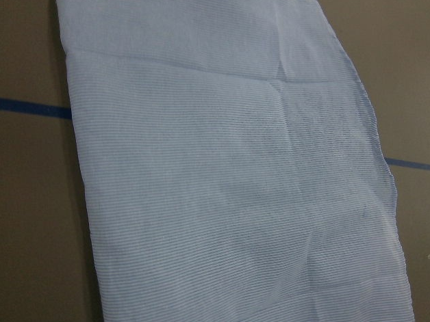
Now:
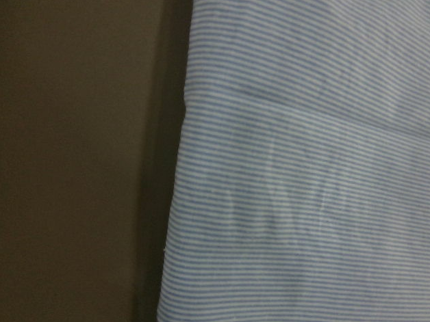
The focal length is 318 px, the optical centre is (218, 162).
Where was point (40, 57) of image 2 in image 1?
out of view
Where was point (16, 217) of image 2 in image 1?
out of view
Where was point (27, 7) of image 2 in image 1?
out of view
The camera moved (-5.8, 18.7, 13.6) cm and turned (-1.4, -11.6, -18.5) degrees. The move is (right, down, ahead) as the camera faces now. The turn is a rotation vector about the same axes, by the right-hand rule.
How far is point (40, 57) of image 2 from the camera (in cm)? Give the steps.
In image 1: out of view, so can't triangulate
Depth by eye ≈ 12.9 cm
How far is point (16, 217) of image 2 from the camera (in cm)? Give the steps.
In image 1: out of view, so can't triangulate
Depth by eye ≈ 12.7 cm
